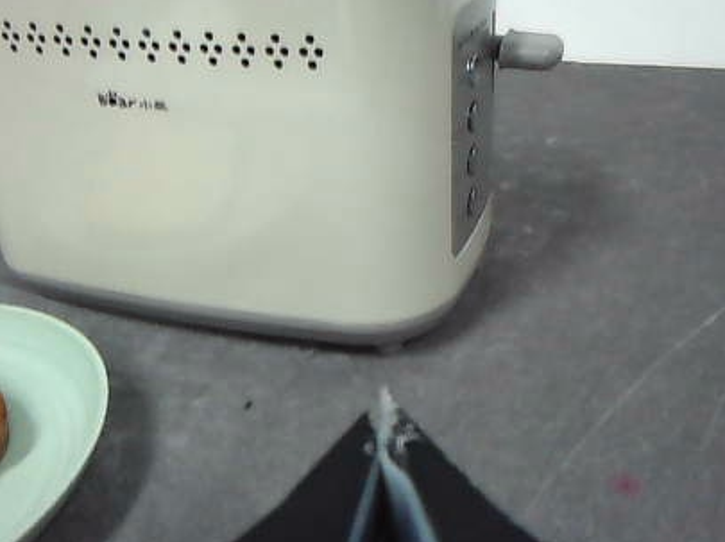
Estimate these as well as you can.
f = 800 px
What distance is there between point (31, 451) and point (65, 344)? In millimetres, please. Answer: 53 mm
Which lies at a shorter distance from the camera: point (61, 235) or point (665, 143)? Answer: point (61, 235)
Next, the distance between point (120, 158) and point (61, 235). In millimetres, please. Answer: 64 mm
